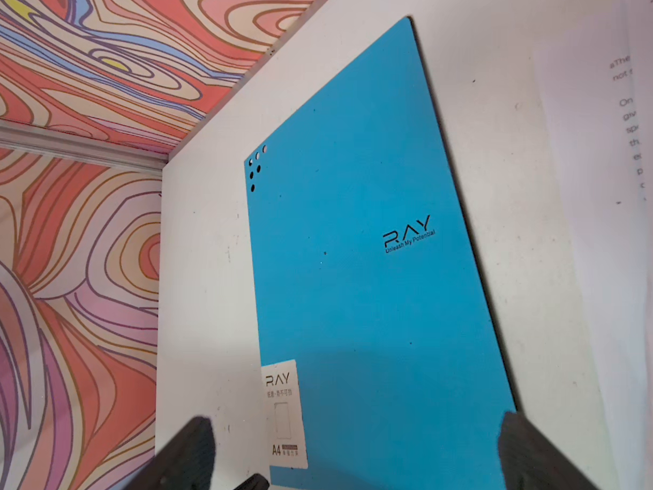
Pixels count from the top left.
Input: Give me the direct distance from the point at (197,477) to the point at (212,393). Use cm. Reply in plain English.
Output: Taking depth into account, the point at (197,477) and the point at (212,393) are 44.5 cm apart.
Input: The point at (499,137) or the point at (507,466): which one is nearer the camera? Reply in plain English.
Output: Of the point at (499,137) and the point at (507,466), the lower depth value goes to the point at (507,466).
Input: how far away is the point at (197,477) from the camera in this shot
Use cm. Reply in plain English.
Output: The estimated depth of the point at (197,477) from the camera is 8.9 cm.
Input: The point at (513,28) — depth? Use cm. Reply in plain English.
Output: In camera coordinates, the point at (513,28) has a depth of 20.1 cm.
